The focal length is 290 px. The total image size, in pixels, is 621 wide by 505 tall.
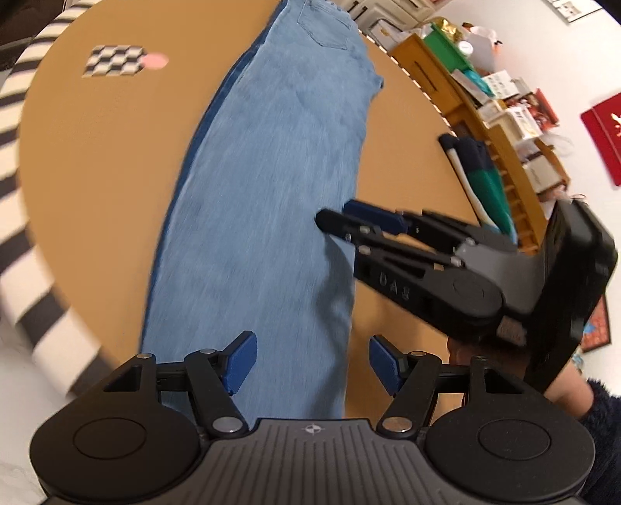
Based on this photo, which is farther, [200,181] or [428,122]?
[428,122]

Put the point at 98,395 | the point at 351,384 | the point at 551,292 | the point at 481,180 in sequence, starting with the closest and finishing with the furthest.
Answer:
the point at 98,395, the point at 551,292, the point at 351,384, the point at 481,180

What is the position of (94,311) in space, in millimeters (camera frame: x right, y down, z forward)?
(-123, 23, 126)

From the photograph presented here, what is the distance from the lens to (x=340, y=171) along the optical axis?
27.8 centimetres

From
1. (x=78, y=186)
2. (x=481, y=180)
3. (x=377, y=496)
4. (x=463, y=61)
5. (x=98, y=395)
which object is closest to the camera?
(x=377, y=496)

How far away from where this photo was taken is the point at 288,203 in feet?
0.73

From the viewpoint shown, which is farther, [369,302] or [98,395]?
[369,302]

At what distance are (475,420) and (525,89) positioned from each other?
150.9cm

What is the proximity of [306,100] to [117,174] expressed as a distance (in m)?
0.21

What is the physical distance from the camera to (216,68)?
0.765 ft

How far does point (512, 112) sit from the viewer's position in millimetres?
790

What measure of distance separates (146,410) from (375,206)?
192 millimetres

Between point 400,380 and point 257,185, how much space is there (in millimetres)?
174

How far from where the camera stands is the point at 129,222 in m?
0.15

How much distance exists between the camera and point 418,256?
0.15 m

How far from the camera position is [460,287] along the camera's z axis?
12.7 cm

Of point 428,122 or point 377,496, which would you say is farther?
point 428,122

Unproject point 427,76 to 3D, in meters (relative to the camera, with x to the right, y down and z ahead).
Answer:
(0.502, -0.847, 0.979)

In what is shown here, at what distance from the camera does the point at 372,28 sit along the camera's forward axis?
110.0 centimetres

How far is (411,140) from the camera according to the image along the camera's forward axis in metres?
0.45

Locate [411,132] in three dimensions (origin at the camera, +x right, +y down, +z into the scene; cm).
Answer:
(18.0, -25.3, 46.4)

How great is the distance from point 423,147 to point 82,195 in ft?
1.72

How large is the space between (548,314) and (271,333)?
6.58 inches
